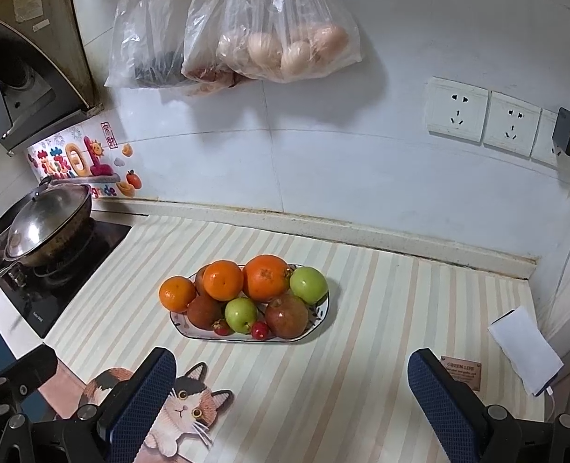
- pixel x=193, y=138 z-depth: 0.565 meters.
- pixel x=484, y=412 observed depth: 0.059 meters.
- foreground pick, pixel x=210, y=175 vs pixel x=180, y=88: Pixel x=180, y=88.
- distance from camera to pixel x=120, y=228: 0.749 meters.
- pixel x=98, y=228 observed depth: 0.774 meters.
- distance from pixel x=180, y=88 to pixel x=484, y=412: 0.532 meters.
